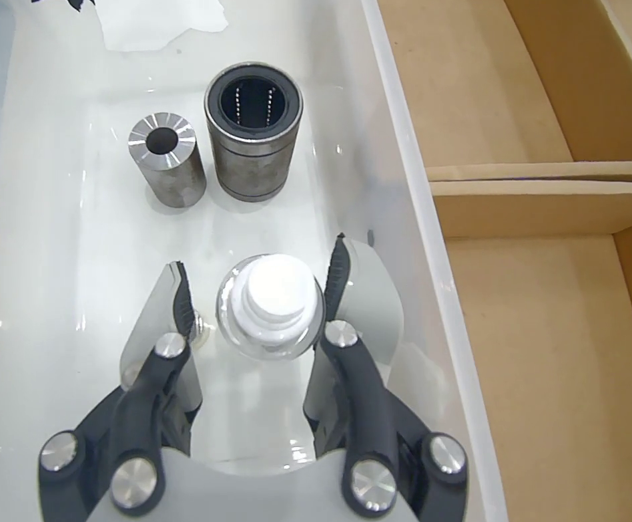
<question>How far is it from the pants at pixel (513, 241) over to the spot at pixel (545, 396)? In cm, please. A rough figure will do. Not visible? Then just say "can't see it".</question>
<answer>can't see it</answer>
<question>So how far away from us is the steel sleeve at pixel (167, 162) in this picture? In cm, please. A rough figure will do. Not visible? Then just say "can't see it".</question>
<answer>About 17 centimetres.</answer>
